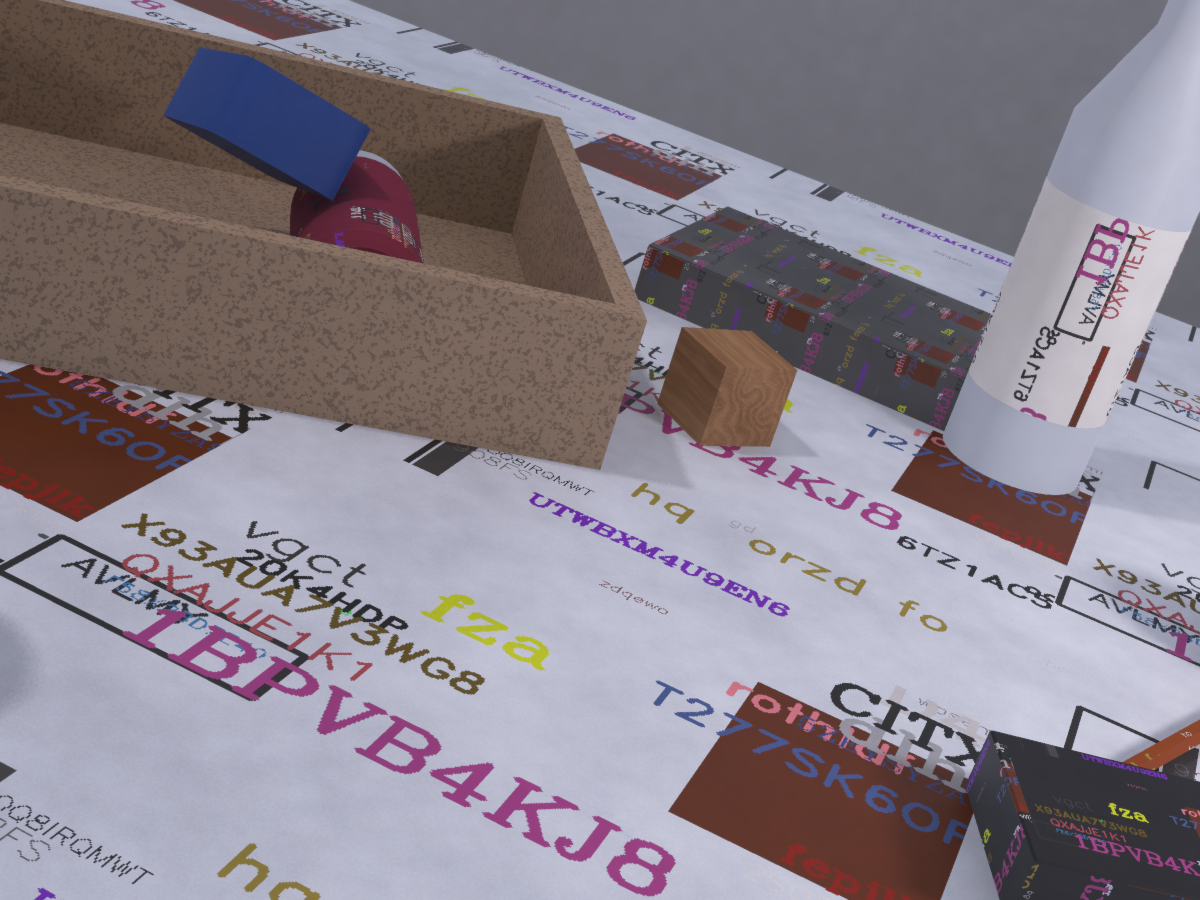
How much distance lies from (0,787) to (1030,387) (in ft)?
1.872

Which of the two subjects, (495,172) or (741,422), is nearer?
(741,422)

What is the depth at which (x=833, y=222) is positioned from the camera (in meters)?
1.277

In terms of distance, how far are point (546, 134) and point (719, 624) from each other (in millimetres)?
393

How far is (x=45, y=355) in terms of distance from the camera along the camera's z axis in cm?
73.5

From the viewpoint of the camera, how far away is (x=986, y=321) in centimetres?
105.2

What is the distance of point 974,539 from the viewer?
0.846 m

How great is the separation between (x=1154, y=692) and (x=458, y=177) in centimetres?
49.4

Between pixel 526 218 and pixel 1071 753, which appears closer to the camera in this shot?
pixel 1071 753

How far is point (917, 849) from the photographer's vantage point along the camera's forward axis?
1.973 ft

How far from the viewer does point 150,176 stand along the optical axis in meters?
0.964

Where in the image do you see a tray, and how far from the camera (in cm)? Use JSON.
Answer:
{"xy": [267, 121], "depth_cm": 80.1}

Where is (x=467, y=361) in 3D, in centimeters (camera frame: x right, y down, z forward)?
(-5.7, -3.8, 76.4)

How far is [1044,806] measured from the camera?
59.7cm

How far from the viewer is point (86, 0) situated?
1250 mm

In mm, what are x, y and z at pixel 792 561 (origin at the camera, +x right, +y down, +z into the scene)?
(84, 49, 770)

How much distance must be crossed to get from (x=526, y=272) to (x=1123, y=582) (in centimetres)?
36.0

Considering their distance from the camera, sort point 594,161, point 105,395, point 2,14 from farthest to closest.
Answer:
1. point 594,161
2. point 2,14
3. point 105,395
